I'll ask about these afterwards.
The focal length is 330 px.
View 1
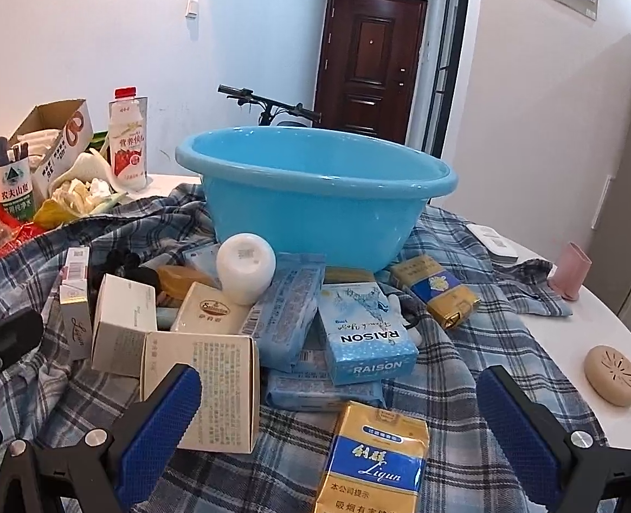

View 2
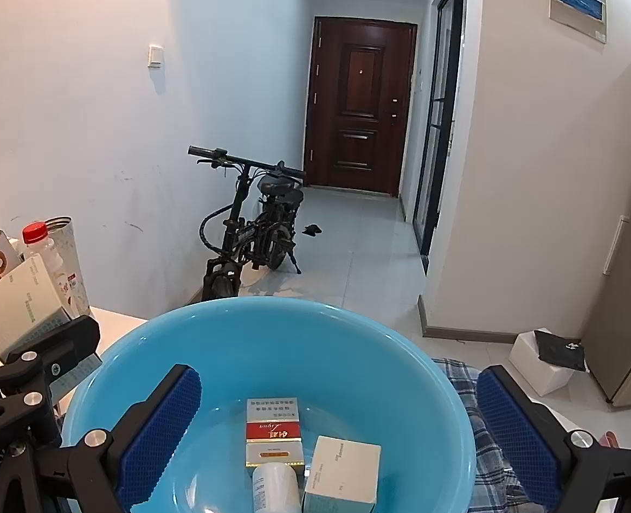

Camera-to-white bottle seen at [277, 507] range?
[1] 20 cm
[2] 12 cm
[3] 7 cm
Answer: [1]
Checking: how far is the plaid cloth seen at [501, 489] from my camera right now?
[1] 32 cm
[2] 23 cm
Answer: [2]
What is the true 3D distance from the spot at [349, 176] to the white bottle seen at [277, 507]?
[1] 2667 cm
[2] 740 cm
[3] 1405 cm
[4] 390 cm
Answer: [4]
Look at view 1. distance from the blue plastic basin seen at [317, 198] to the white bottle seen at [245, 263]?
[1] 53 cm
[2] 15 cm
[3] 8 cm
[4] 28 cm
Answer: [3]
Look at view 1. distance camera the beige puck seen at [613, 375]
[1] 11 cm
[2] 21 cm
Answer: [2]
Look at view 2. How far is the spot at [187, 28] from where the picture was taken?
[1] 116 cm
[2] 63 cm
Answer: [1]
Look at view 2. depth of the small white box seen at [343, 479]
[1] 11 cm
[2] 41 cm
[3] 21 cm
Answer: [3]
